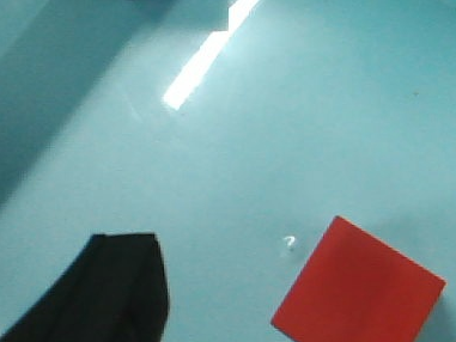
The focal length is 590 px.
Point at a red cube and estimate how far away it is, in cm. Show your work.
Pixel: (358, 303)
Opposite edges: (301, 272), (413, 341)
Size in pixels = √((413 − 301)² + (341 − 272)²) = 132 px
Real size ≈ 3.5 cm
Distance = focal length × real size ÷ size in pixels = 590 × 3.5 ÷ 132 = 15.6 cm
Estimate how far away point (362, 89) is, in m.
0.224
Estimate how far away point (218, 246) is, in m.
0.211
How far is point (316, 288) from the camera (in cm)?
16.4
